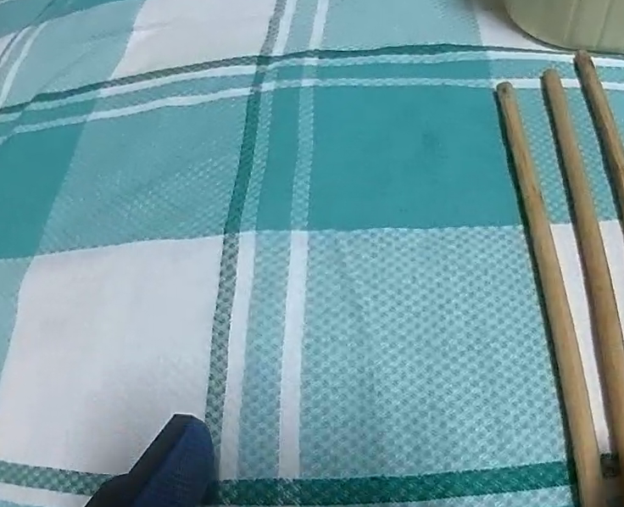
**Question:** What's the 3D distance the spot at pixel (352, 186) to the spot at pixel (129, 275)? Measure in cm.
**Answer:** 7.9 cm or so.

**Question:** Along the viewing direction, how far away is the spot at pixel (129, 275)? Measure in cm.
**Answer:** Estimated at 16.4 cm.

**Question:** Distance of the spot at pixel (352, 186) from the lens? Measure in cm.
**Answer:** 17.2 cm, roughly.

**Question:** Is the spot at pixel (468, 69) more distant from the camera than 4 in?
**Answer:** Yes.

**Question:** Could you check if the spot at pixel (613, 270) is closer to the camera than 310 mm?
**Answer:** Yes.

